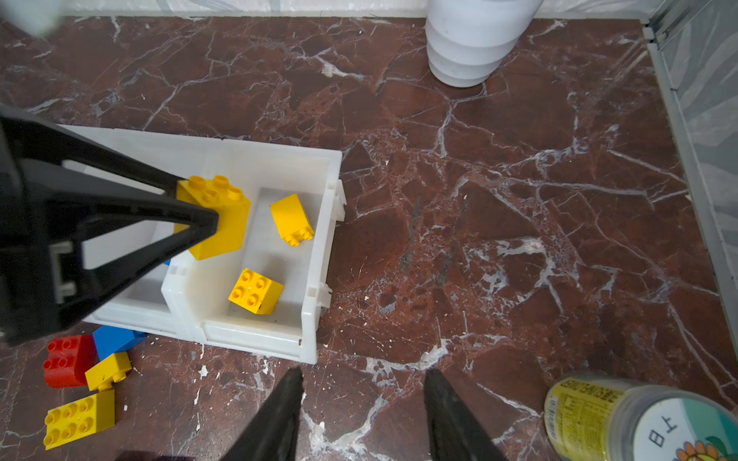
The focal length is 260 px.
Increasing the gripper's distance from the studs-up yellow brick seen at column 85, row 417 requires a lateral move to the right.
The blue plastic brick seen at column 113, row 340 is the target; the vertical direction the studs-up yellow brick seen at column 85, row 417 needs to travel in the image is up.
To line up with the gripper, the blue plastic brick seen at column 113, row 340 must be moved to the right in this image.
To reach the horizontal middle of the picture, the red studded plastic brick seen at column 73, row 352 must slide right.
